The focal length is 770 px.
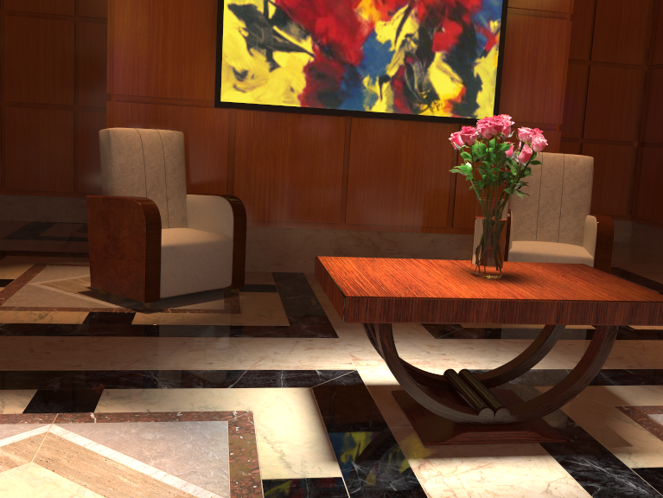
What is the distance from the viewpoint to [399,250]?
5599mm

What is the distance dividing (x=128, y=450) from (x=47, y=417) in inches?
16.5

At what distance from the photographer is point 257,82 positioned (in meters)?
5.16

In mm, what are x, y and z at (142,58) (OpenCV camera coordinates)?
(-1240, -1253, 5095)

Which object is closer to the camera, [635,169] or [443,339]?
[443,339]

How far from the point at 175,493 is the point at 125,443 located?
39cm

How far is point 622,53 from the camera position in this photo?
25.7ft

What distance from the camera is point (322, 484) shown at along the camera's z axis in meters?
2.28

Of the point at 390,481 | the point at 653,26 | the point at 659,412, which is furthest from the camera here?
the point at 653,26

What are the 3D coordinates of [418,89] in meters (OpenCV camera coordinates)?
(0.61, -1.12, 5.32)

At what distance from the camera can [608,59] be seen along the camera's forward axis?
7.82m

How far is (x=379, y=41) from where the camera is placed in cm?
523

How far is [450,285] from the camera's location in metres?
2.62

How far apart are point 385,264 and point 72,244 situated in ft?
13.0

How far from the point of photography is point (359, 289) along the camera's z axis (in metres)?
2.48

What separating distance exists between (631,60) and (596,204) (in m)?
1.55

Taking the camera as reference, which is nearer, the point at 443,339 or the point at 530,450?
the point at 530,450

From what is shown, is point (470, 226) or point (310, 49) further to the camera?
point (470, 226)

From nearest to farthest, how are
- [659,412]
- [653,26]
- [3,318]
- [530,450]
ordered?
[530,450], [659,412], [3,318], [653,26]

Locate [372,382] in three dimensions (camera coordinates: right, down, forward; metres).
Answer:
(0.17, 0.56, 3.21)

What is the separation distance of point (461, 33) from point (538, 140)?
2.93 m

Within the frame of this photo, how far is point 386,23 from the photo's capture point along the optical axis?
5.22 metres

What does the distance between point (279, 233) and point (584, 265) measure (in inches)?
106
